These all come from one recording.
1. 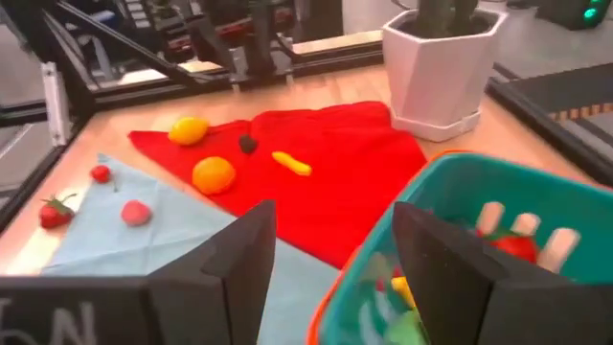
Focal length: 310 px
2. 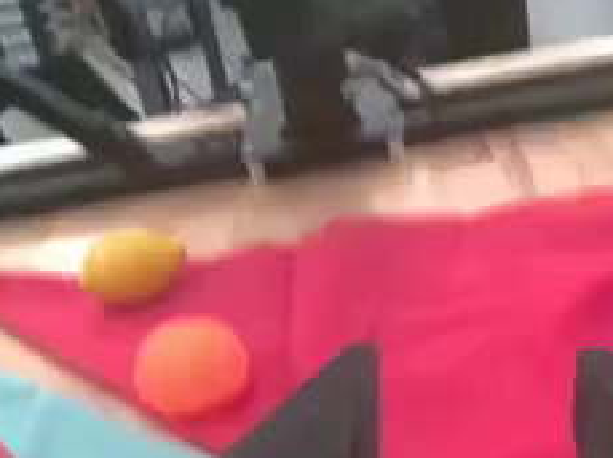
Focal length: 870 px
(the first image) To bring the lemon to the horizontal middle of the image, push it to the right.
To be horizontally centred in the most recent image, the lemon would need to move right.
